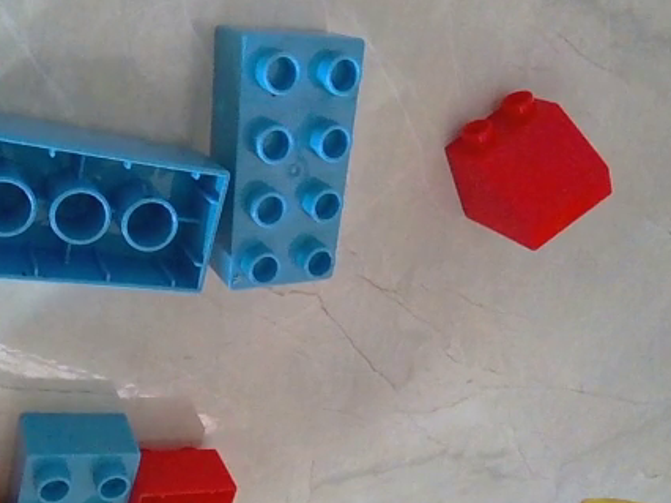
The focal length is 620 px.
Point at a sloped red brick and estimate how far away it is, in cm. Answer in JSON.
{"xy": [530, 171], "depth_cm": 18.2}
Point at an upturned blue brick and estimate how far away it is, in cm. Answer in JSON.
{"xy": [68, 218], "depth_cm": 13.9}
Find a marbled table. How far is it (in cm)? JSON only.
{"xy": [504, 423], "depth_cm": 27.6}
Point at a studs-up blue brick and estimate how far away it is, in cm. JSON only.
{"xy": [290, 156], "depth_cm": 15.3}
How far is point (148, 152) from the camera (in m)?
0.142
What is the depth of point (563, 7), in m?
0.189
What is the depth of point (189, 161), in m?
0.141
